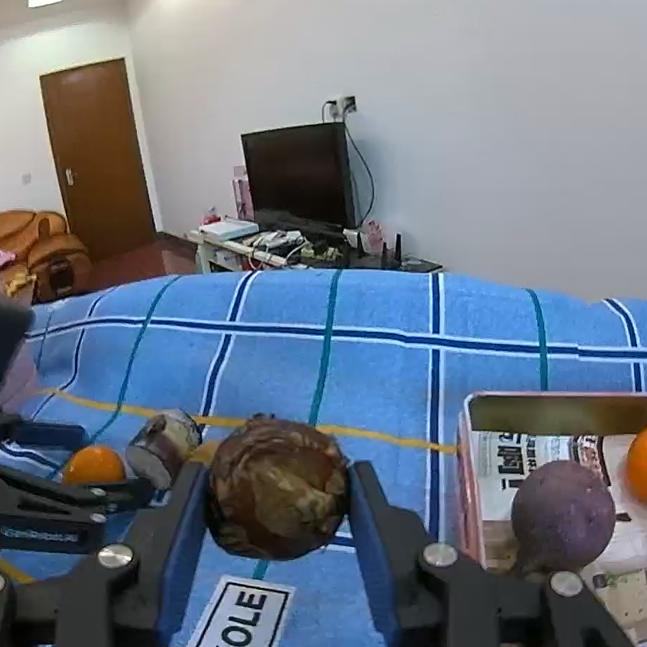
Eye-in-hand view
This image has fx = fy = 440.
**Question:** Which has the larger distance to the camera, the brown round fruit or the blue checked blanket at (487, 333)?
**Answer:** The blue checked blanket

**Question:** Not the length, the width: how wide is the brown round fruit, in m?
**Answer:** ~0.037 m

